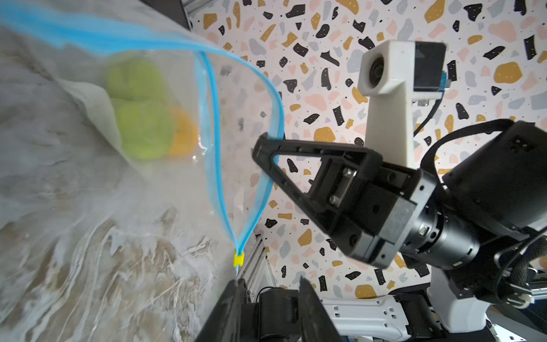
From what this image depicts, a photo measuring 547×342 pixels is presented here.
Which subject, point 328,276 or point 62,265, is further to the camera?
point 328,276

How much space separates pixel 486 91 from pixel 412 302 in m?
0.55

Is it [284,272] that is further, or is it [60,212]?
[284,272]

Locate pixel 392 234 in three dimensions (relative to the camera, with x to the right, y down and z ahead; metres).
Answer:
(0.074, 0.037, 0.125)

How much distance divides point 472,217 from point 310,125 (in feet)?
1.66

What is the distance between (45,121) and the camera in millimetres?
201

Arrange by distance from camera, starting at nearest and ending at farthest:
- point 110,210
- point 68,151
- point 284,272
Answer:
point 68,151 < point 110,210 < point 284,272

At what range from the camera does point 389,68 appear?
5.53 inches

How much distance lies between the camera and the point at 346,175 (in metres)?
0.15

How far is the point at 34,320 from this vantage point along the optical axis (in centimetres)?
15.6

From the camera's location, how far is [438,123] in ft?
1.87

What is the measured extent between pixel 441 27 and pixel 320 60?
0.31 meters

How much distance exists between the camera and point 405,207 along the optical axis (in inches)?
4.85

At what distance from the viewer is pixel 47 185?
18.7 cm

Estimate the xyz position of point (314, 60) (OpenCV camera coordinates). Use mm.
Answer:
(123, -310, 607)

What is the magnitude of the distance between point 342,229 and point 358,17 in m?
0.64

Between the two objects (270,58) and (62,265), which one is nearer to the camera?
(62,265)

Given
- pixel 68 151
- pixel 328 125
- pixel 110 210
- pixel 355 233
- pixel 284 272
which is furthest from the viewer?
pixel 284 272

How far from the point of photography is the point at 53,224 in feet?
0.60

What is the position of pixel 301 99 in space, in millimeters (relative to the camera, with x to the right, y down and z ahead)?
(86, -207, 626)

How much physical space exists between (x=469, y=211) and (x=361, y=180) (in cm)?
9.1

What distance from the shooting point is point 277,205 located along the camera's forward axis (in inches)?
25.93

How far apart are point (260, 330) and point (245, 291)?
14.0 cm
